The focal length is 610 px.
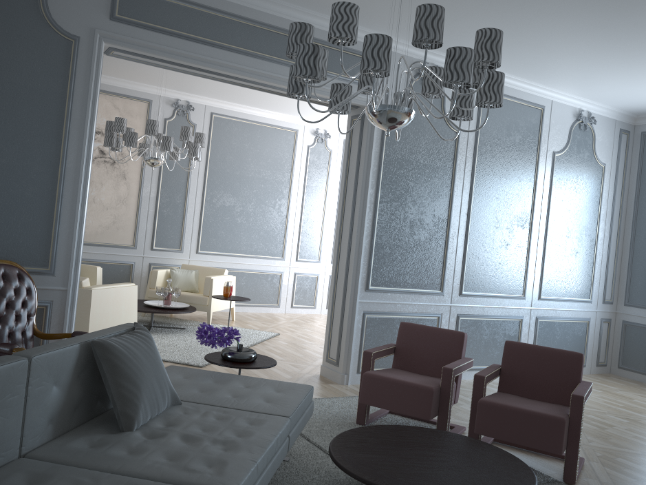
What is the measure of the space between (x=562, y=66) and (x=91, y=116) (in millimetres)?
3717

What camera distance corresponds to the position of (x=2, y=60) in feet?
11.3

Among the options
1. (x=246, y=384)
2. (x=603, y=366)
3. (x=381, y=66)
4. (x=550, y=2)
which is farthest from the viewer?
(x=603, y=366)

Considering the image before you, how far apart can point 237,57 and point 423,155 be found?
177 centimetres

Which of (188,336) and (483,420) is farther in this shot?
(188,336)

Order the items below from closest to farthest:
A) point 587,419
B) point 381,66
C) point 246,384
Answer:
point 381,66
point 246,384
point 587,419

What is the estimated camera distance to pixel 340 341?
191 inches

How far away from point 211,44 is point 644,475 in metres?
3.71

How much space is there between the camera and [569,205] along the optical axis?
6039mm

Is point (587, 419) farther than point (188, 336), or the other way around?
point (188, 336)

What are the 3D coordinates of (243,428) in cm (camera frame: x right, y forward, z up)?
(-31, 237, -72)

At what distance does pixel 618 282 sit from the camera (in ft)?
21.4

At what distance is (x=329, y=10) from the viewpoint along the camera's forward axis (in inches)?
170

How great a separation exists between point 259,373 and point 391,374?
1540mm

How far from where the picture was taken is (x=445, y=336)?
12.9 ft

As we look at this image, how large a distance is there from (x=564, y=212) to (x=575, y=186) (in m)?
0.30

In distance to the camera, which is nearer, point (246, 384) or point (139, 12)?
point (246, 384)

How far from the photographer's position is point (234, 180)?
26.6ft

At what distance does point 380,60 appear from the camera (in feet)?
7.54

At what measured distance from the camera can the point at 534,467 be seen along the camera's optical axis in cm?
337

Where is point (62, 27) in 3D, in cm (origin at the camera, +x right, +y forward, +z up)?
(-155, 360, 127)

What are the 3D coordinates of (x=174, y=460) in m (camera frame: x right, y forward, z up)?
(-0.48, 2.00, -0.71)

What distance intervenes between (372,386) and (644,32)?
9.84 feet
